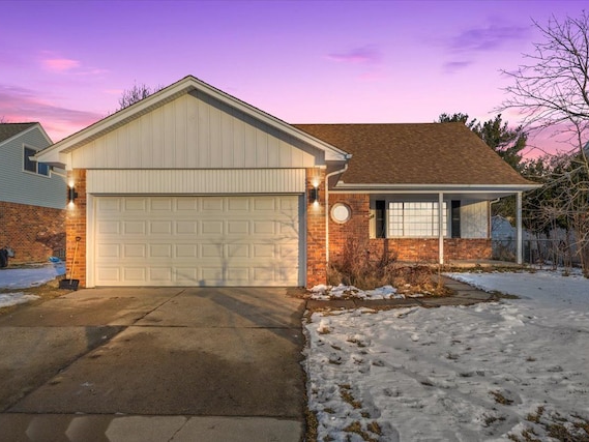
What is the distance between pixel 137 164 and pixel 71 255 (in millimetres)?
2698

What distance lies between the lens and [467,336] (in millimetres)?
6106

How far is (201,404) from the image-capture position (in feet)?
13.4

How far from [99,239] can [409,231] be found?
11.4 m

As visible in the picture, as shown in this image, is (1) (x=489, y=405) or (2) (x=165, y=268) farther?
(2) (x=165, y=268)

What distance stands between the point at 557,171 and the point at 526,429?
15.3 feet

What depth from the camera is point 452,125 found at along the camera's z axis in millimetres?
19666

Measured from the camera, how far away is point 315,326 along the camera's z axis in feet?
21.9

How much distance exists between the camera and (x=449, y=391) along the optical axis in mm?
4192

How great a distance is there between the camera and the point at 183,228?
1053 centimetres

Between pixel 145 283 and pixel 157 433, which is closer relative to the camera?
pixel 157 433

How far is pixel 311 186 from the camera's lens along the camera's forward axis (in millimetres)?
10057

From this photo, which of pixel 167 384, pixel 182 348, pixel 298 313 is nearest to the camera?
pixel 167 384

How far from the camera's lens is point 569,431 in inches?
134

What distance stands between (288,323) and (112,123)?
6.34 metres

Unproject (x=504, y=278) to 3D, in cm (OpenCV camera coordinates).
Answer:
(605, 167, 1225)

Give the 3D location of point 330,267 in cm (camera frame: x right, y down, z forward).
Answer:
(98, 125, 1155)

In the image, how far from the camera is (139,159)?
10171 mm

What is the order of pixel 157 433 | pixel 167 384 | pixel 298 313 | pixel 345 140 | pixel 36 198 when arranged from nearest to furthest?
pixel 157 433 < pixel 167 384 < pixel 298 313 < pixel 345 140 < pixel 36 198

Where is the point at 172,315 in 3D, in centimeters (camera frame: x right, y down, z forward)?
(-214, 165, 759)

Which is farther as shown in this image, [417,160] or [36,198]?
[36,198]

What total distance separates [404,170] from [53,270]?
13249mm

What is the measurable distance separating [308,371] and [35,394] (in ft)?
9.15
